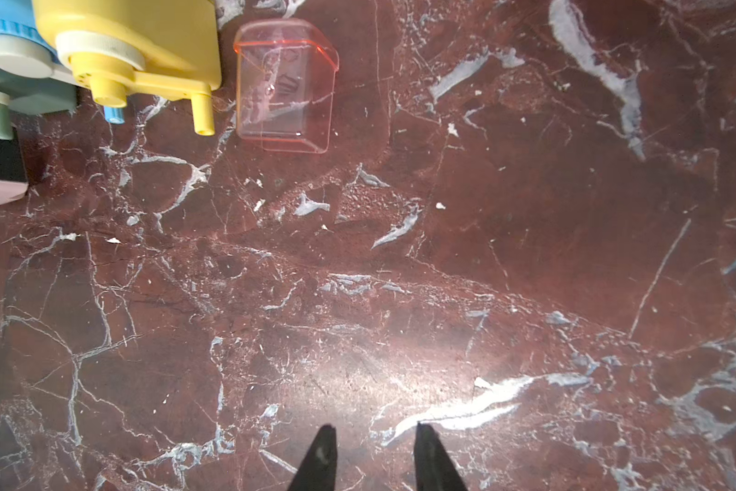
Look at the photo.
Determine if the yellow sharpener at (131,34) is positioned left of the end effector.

yes

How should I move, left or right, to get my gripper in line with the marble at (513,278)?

right

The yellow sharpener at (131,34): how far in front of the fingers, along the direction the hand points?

12.3 centimeters

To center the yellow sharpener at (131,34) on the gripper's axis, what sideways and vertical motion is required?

left 12.3 centimeters, up 11.4 centimeters

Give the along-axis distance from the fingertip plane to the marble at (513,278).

9.2 centimeters

